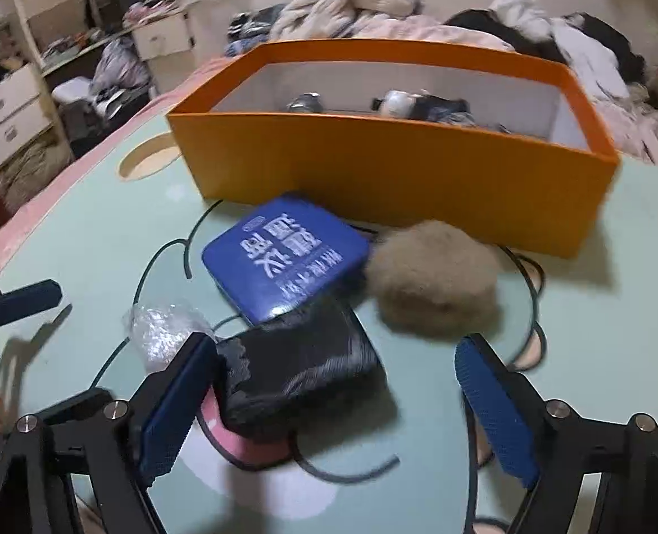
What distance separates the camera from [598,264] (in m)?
0.152

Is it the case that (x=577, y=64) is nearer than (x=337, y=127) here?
No

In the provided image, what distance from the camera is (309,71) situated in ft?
0.810

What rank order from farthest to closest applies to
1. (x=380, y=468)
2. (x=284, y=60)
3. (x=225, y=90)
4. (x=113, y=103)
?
1. (x=113, y=103)
2. (x=284, y=60)
3. (x=225, y=90)
4. (x=380, y=468)

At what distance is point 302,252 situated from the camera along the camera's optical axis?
0.152m

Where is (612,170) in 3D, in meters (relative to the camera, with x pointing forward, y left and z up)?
(0.107, -0.121, 0.039)

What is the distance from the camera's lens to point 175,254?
7.63 inches

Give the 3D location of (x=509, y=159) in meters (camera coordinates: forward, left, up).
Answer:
(0.125, -0.075, 0.044)

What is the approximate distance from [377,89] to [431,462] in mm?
246

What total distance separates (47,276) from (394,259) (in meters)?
0.251

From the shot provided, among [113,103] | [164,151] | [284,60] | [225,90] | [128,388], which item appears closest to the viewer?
[128,388]

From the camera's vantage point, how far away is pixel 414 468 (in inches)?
4.33

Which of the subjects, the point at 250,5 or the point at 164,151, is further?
the point at 250,5

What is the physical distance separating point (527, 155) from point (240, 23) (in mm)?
1514

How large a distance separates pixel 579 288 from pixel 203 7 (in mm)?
1483

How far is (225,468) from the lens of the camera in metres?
0.117

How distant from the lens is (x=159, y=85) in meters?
1.301

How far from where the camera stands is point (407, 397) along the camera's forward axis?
0.128 meters

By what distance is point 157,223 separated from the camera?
8.52 inches

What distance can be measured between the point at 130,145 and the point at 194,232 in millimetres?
190

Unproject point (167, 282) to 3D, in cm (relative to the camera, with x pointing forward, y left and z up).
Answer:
(18.1, 9.1, -1.0)

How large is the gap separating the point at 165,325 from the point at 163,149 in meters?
0.246
